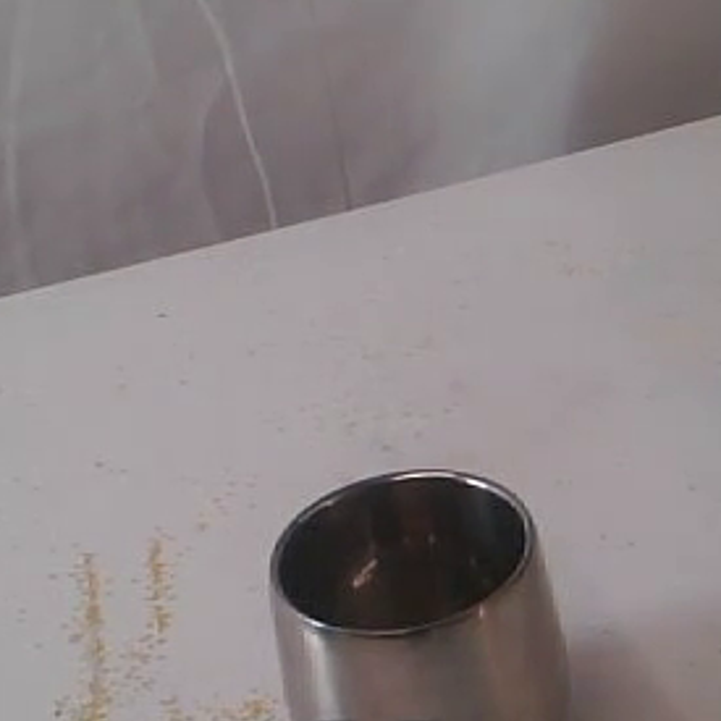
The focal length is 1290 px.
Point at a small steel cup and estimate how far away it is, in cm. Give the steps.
Location: (410, 596)
Endpoints: (284, 670), (558, 623)
Span in the image = √((558 - 284)² + (670 - 623)²) = 278 px
Physical span ≈ 7.0 cm
Distance = focal length · physical span / span in the image = 1290 · 7.0 / 278 = 32.5 cm
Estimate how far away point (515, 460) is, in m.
0.473
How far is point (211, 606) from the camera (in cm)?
43.0
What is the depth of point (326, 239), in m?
0.700
